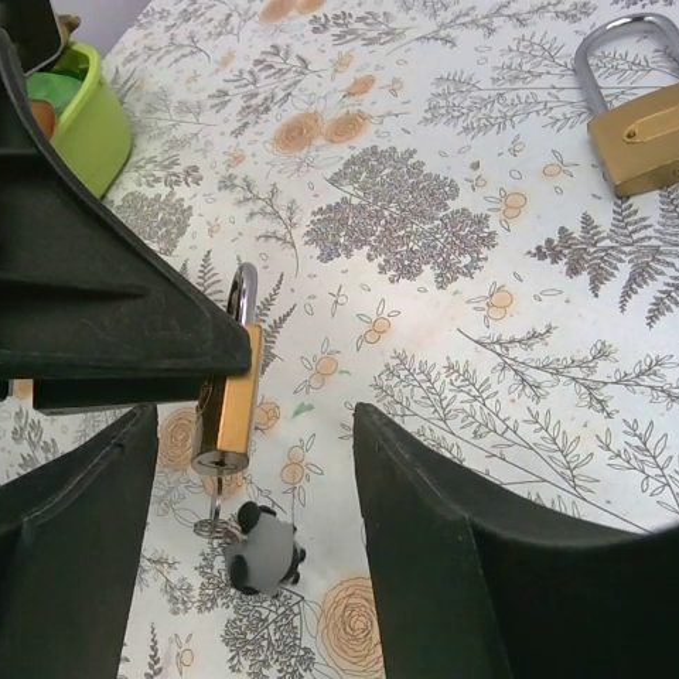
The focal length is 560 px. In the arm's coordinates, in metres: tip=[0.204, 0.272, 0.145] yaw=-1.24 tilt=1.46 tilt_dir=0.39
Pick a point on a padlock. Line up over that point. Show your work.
Padlock: pixel (652, 140)
Where the gripper would land: (405, 527)
Gap right in the image ≈ 0.145 m
Gap up in the image ≈ 0.150 m
Image right, in the arm's axes = (cos(yaw), sin(yaw)) = (cos(-1.24), sin(-1.24)) = (0.325, -0.946)
Image up, in the arm's axes = (-sin(yaw), cos(yaw)) = (0.946, 0.325)
Move = gap right × image right + gap up × image up = 0.145 × (0.325, -0.946) + 0.150 × (0.946, 0.325) = (0.189, -0.088) m
Target = tip + move = (0.204, 0.272) + (0.189, -0.088) = (0.393, 0.184) m
Distance to move = √(0.189² + (-0.088)²) = 0.208 m
Lined up to begin with (within 0.02 m)? 0.208 ≥ 0.02, so no
